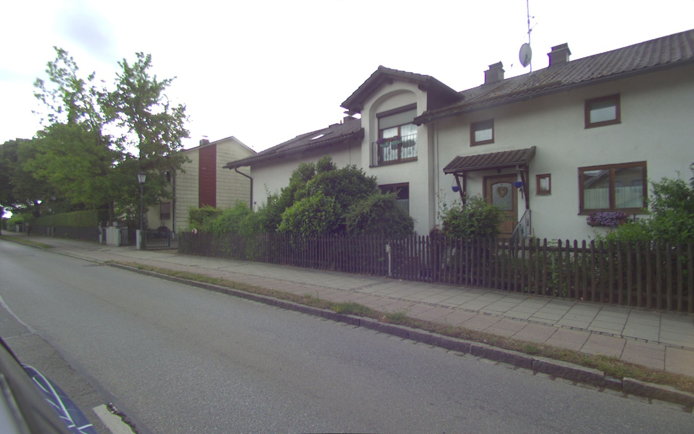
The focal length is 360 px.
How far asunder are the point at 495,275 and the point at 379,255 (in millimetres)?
2736

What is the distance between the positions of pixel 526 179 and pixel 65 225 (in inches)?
1462

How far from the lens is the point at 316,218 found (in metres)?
10.9

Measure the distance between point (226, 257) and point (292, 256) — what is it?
3.96m

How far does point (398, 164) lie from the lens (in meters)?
13.4

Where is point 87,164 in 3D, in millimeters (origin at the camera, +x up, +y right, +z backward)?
(3035, -15352, -21773)

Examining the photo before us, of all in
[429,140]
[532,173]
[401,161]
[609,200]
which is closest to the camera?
[609,200]

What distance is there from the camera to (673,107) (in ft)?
28.0

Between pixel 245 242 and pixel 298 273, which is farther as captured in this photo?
pixel 245 242

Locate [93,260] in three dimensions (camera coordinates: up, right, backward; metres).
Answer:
(-1.85, -10.55, -15.32)

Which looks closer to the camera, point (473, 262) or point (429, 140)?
point (473, 262)

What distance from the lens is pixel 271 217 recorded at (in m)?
12.8

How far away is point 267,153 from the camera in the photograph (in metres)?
19.2

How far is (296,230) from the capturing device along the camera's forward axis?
11.0 metres

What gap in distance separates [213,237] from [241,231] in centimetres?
219

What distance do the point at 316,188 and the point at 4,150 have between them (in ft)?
192

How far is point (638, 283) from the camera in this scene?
5.66m

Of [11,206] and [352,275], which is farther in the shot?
[11,206]

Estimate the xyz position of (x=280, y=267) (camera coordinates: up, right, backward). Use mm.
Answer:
(-1562, -1918, -11328)

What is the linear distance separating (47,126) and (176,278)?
23.4m

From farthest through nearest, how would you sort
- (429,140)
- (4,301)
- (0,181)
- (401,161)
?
1. (0,181)
2. (401,161)
3. (429,140)
4. (4,301)

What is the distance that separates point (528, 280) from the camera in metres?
6.64

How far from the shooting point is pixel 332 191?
12.0m
